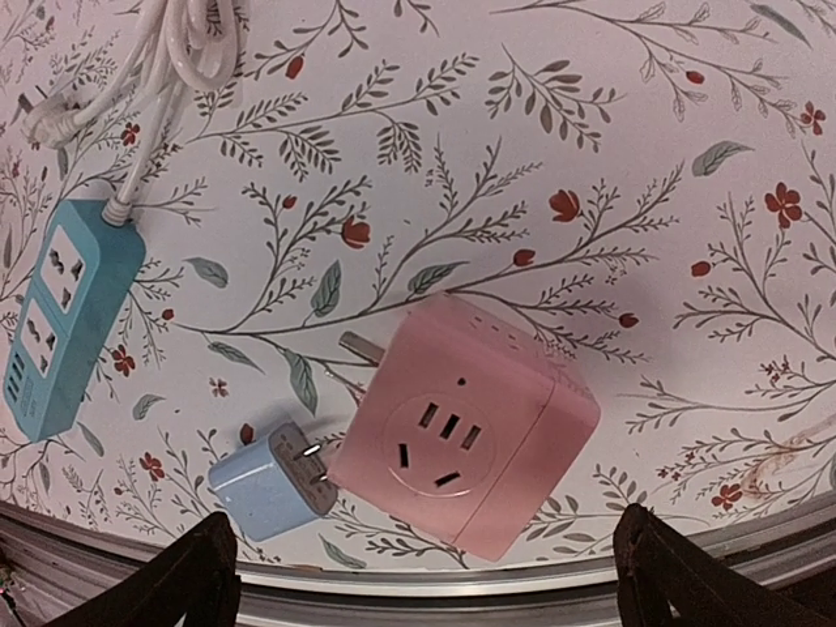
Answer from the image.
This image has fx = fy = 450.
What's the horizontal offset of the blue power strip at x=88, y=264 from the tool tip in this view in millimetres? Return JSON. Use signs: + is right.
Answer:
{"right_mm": -155}
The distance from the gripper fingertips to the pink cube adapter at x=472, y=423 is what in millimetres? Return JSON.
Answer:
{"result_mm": 33}
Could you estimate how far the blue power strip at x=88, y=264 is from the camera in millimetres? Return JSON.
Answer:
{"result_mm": 168}
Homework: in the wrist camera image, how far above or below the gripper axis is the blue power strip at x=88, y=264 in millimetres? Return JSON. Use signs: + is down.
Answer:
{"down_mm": -36}
